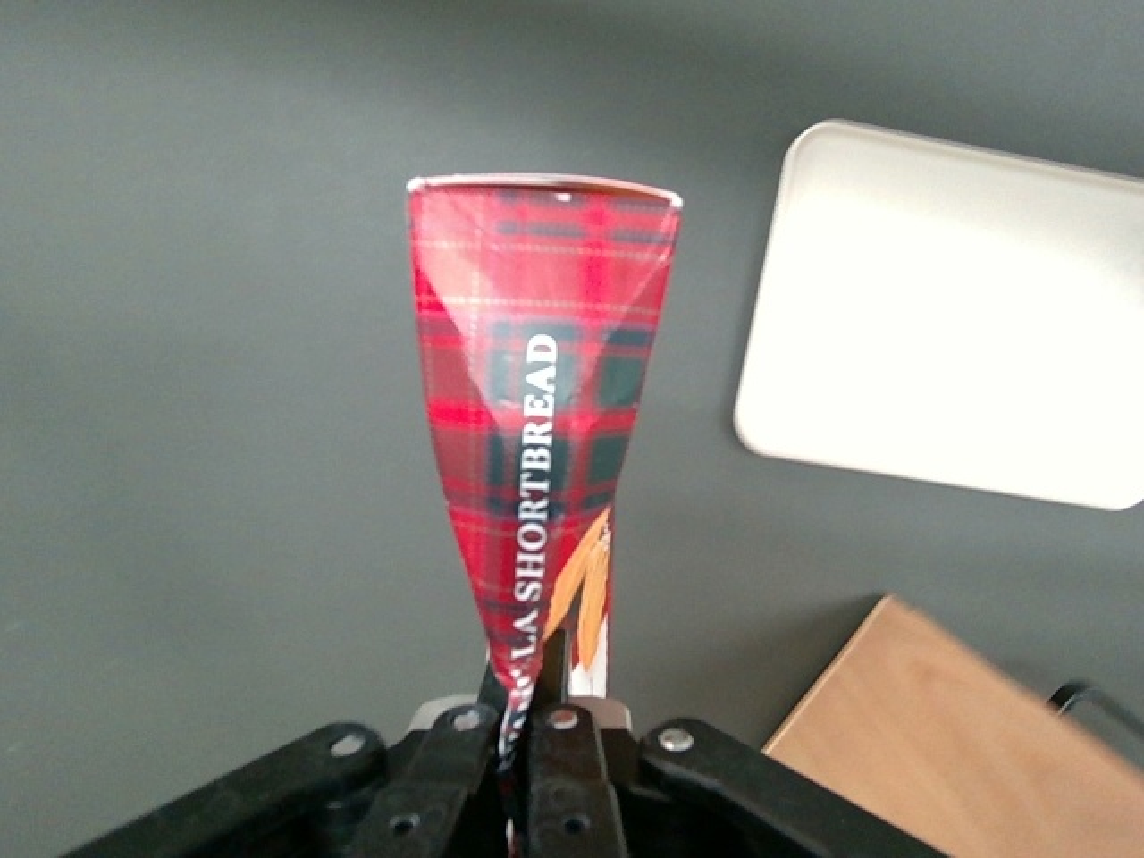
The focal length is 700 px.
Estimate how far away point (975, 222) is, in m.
0.559
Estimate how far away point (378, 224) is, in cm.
54.0
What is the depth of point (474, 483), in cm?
10.9
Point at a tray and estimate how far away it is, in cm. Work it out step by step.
Position in the image: (948, 313)
Edge pixels: (933, 481), (990, 152)
Size in the image = √((990 - 933)² + (481 - 152)²) = 334 px
Actual size ≈ 27.0 cm
Distance = focal length × actual size / size in the image = 700 × 27.0 / 334 = 56.6 cm
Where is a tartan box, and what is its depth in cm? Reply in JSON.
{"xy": [538, 431], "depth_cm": 10.6}
